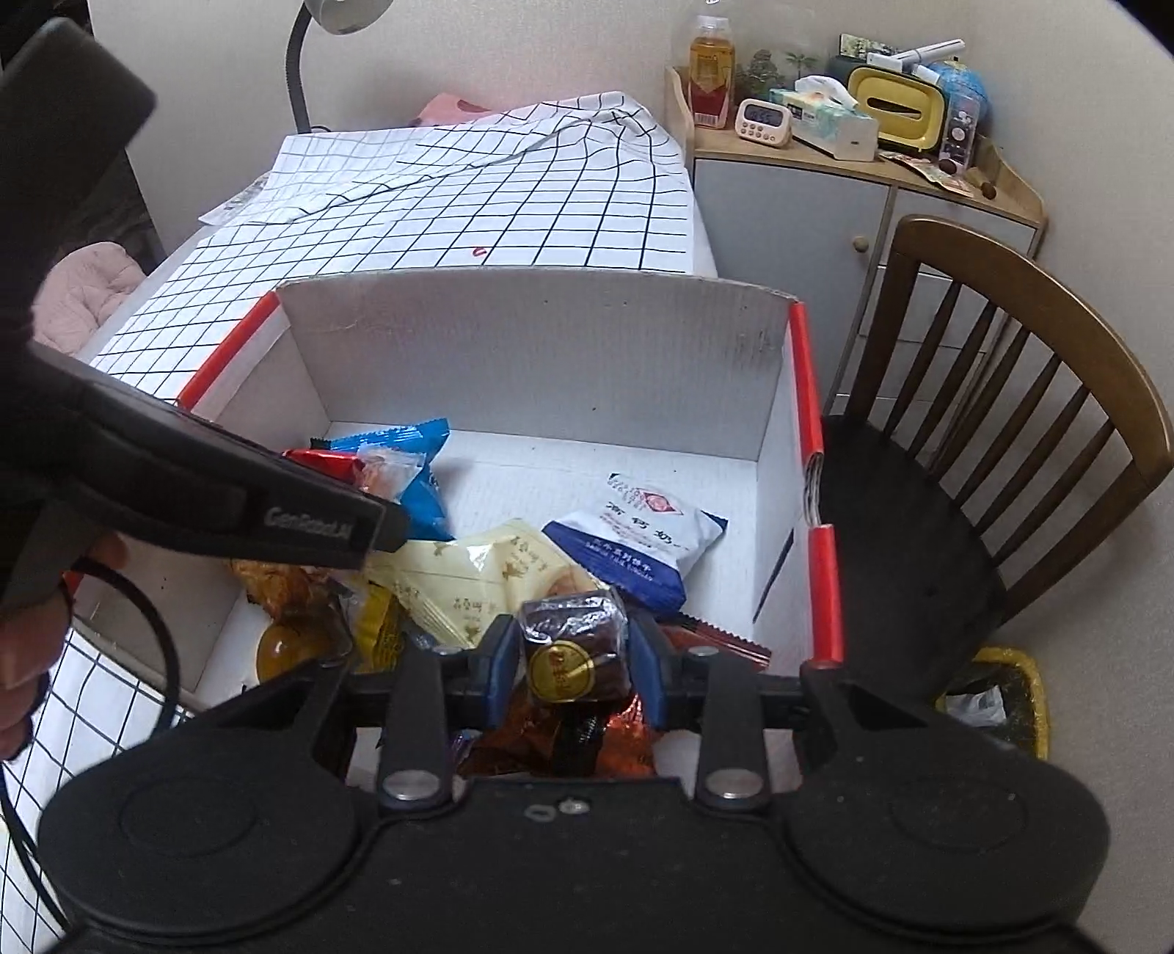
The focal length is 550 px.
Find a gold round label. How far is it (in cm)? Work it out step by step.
Location: (560, 667)
Opposite edges: (528, 673), (593, 669)
Apparent span = √((593 − 528)² + (673 − 669)²) = 65 px
Real span ≈ 1.7 cm
Depth = focal length × real span ÷ apparent span = 550 × 1.7 ÷ 65 = 14.4 cm
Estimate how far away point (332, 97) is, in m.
0.78
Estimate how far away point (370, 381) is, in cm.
30.4
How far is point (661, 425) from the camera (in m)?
0.29
